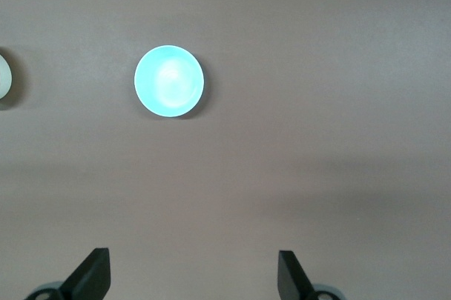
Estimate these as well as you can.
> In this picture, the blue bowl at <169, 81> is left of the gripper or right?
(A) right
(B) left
B
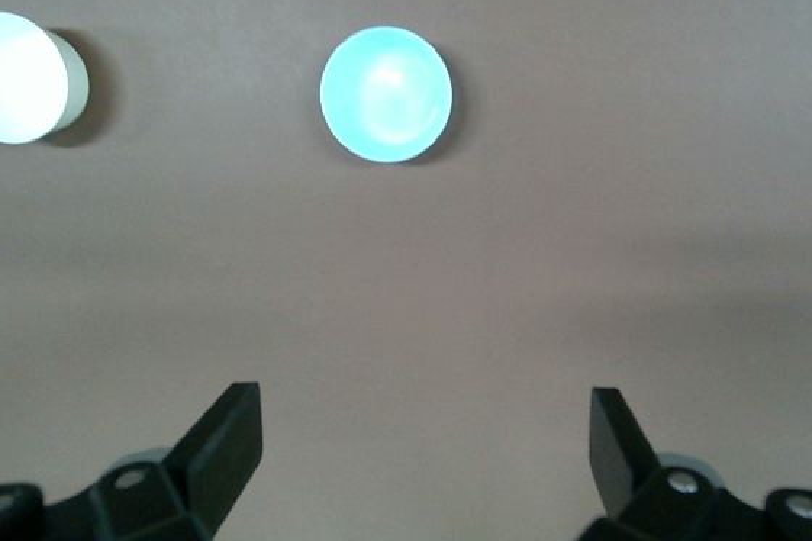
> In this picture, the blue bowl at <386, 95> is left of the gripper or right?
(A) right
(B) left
B
